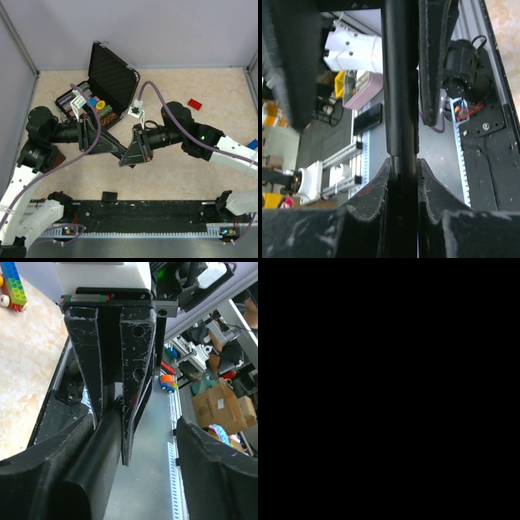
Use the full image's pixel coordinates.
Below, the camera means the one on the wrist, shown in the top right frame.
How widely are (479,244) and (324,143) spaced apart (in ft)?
11.094

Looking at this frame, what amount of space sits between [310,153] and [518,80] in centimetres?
354.8

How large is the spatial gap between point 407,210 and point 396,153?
0.080 feet

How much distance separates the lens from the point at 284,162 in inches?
166.84

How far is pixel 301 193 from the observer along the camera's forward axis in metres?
0.984

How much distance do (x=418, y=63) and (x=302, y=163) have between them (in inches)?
158.88

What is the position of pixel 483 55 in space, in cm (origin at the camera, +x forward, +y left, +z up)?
(49.6, -20.5, 16.1)

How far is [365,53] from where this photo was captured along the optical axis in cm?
40.0

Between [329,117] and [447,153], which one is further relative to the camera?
[329,117]

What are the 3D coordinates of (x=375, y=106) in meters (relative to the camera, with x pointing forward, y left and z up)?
(0.794, 0.051, 0.075)

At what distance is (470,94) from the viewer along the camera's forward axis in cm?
44.2

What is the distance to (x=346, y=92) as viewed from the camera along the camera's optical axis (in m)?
0.915

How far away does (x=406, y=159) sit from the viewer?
98 mm

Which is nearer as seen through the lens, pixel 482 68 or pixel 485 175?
pixel 485 175

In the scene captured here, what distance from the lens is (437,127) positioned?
0.558m

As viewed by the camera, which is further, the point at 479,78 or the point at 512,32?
the point at 512,32

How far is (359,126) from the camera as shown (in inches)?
33.30
